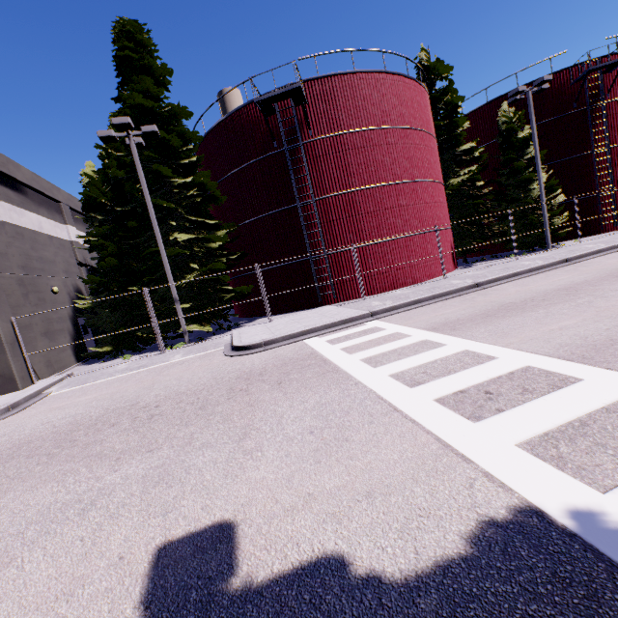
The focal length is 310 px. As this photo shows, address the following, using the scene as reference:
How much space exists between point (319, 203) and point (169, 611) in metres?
17.3

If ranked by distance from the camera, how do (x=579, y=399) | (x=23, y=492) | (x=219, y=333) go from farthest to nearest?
(x=219, y=333)
(x=23, y=492)
(x=579, y=399)

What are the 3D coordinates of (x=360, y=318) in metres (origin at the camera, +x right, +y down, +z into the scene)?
(1.99, 0.35, 11.89)

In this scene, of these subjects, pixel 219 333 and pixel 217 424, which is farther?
pixel 219 333

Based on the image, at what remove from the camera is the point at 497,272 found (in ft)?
54.0

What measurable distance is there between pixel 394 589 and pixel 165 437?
183 inches

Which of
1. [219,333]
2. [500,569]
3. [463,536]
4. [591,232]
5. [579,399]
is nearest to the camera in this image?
[500,569]

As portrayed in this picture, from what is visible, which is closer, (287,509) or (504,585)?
(504,585)

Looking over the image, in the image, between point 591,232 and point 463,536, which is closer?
point 463,536

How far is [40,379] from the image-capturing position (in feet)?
46.0

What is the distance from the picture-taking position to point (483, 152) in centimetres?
2619

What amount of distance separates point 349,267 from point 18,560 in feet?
53.7

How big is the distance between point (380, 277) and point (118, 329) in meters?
15.2

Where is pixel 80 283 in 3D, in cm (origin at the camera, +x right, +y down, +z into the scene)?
(-1494, -167, 2022)

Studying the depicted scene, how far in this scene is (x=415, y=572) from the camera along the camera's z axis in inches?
90.0

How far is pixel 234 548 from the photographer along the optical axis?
286 cm

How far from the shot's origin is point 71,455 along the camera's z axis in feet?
18.9

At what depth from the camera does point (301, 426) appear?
191 inches

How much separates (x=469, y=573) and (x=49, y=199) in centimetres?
2553

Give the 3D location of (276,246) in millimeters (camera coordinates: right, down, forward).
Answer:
(-1951, -3757, 18641)

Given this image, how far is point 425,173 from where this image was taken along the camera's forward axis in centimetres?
1936

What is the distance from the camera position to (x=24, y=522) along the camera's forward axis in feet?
13.1

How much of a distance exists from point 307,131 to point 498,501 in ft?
60.4
